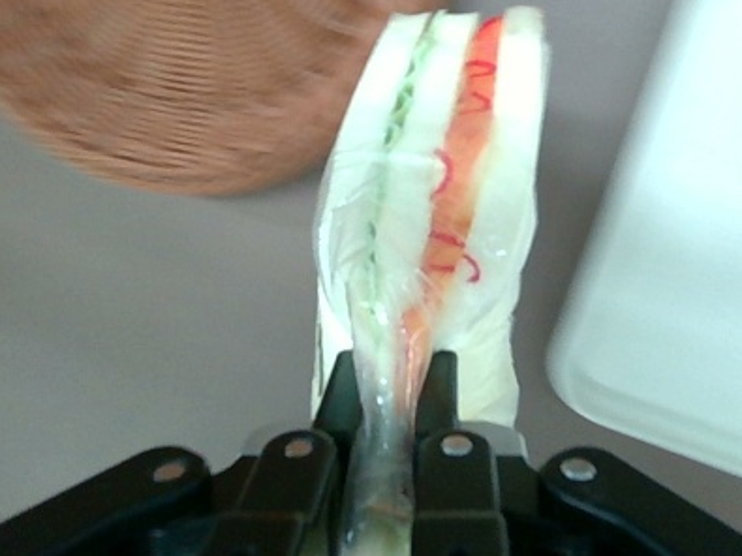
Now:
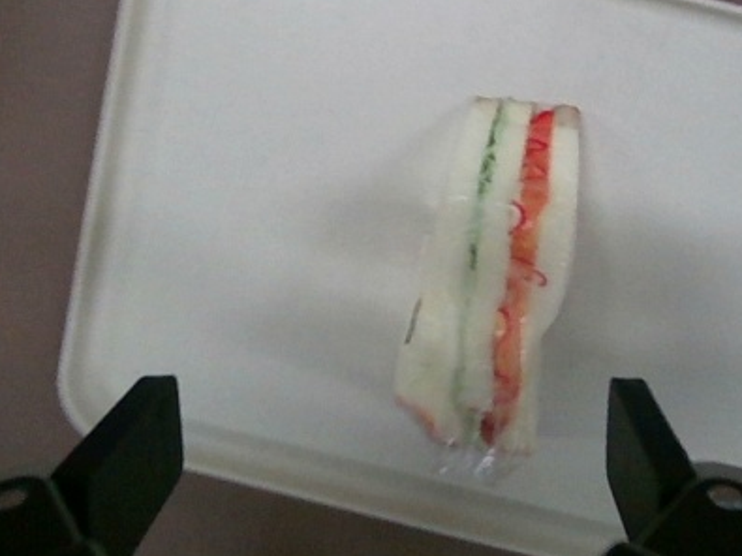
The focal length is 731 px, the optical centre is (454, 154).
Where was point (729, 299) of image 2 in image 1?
out of view
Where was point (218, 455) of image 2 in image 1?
[675, 431]
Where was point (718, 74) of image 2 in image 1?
out of view
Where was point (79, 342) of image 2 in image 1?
[573, 326]
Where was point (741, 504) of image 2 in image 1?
on the gripper
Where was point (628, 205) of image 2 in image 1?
out of view
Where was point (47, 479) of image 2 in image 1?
on the gripper
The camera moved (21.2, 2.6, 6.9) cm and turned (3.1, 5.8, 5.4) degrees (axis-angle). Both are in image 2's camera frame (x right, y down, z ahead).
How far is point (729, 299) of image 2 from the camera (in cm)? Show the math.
Same point in image 1: out of view, so can't triangulate
Estimated depth ≈ 32.7 cm
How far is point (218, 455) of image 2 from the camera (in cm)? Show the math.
Same point in image 1: (675, 431)
Lens distortion: small
Corrected for the turn = (675, 431) rotated by (-3.1, -5.8, -5.4) degrees = (627, 450)
Shift in x = 627 - 218 = 409 px
Pixels from centre = 627 - 454 = 173 px
Depth = (focal length · move right - pixels from centre · move ahead) / shift = (731 · 21.2 - 173 · 6.9) / 409 = (15497.2 - 1193.7) / 409 = 14303.5 / 409 = 35.0 cm
